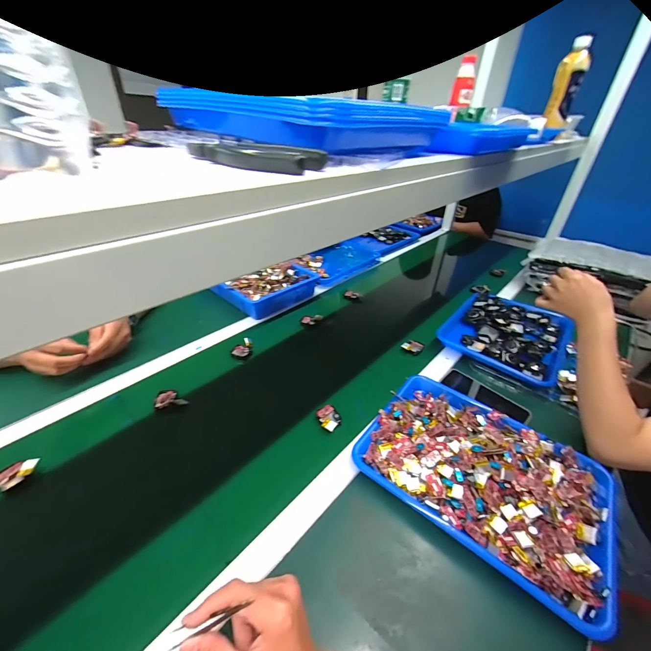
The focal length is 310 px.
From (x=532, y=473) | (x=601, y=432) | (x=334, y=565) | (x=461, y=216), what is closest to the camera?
(x=334, y=565)

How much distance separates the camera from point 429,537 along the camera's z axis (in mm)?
396

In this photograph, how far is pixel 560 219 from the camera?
119.3 cm

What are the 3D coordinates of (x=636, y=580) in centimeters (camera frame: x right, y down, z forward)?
(57.3, 46.9, 56.6)

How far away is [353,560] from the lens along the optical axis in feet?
1.28

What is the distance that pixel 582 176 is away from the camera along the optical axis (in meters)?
1.11

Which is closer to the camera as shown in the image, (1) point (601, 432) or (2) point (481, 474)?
(2) point (481, 474)

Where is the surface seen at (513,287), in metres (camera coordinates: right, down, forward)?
(0.621, -0.127, 1.018)

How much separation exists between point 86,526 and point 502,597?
0.58 m

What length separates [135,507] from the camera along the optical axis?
1.681ft

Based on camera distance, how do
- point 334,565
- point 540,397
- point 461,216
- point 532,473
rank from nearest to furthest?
point 334,565 → point 532,473 → point 540,397 → point 461,216

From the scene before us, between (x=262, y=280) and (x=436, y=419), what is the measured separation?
599 mm

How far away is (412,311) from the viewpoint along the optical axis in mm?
1683

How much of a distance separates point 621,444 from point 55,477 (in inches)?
35.34

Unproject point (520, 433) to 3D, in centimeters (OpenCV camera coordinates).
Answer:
(32.0, 17.8, 50.4)

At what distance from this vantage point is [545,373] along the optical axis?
2.152ft

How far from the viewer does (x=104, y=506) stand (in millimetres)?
488

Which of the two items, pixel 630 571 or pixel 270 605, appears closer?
pixel 270 605

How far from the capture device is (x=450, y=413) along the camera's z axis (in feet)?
1.72

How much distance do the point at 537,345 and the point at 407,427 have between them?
1.442ft

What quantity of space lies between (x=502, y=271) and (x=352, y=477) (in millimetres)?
962

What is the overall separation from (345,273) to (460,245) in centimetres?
103.2

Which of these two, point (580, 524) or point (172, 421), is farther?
point (172, 421)
